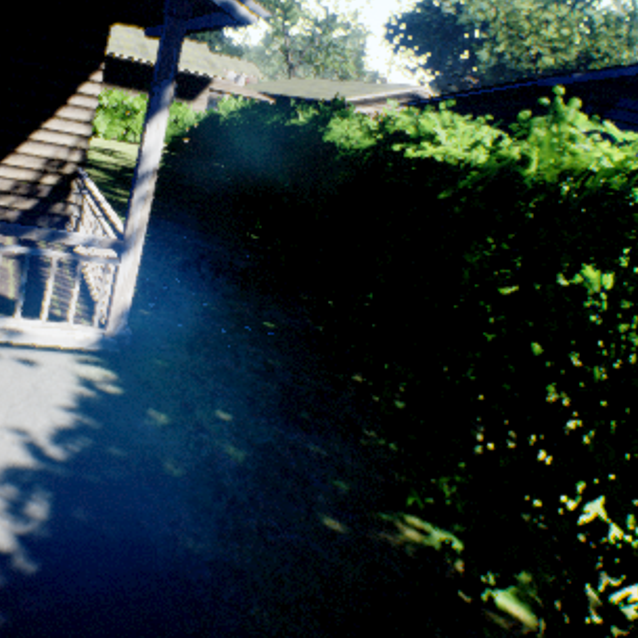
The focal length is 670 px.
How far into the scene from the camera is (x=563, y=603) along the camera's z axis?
3.60m

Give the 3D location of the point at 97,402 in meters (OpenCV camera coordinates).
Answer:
(-1.93, 0.72, 5.75)

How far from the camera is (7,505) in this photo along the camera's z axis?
4.18m

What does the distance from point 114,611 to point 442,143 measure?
409cm

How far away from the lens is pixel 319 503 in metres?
5.37

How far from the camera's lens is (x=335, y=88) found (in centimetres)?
4866

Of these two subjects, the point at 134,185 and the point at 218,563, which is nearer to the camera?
the point at 218,563

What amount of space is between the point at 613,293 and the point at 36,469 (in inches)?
147

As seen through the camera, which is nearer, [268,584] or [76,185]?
[268,584]

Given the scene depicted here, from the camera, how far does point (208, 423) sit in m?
6.01

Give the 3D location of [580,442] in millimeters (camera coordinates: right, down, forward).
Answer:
(1198, 546, 3646)

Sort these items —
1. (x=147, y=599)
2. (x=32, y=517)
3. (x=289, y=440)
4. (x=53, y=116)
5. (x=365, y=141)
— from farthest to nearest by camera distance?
(x=53, y=116)
(x=365, y=141)
(x=289, y=440)
(x=32, y=517)
(x=147, y=599)

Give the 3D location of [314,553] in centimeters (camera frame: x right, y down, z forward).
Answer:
(-8, 149, 478)

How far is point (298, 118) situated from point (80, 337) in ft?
23.4

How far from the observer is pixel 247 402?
6.65 metres

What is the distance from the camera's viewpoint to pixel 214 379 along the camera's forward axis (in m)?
6.93

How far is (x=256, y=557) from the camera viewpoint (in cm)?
454

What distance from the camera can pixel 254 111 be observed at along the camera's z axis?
59.9 ft

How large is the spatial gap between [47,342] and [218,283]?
437 cm

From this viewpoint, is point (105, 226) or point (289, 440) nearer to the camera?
point (289, 440)

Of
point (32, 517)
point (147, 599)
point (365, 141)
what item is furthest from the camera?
point (365, 141)

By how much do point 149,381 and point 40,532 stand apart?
8.11ft

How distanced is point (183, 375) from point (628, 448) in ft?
14.7
